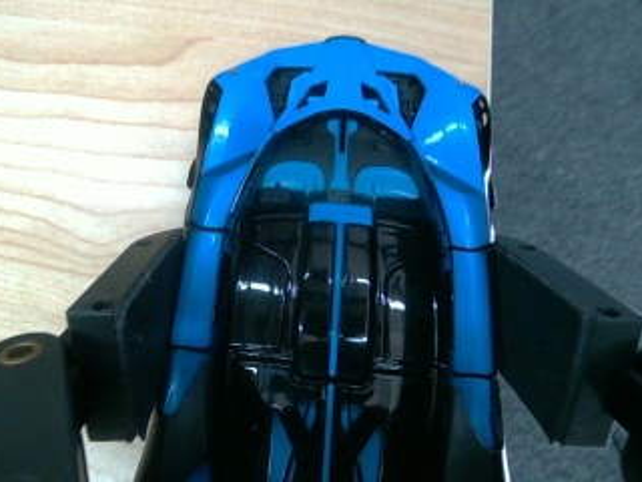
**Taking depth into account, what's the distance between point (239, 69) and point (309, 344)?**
6.0 cm

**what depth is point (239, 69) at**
9.3 cm

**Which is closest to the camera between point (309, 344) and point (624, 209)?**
point (309, 344)

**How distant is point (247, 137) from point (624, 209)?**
89.5 cm

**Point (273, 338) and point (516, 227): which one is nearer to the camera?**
point (273, 338)

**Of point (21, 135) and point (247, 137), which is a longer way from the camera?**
point (21, 135)

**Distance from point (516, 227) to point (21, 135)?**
78.2 cm

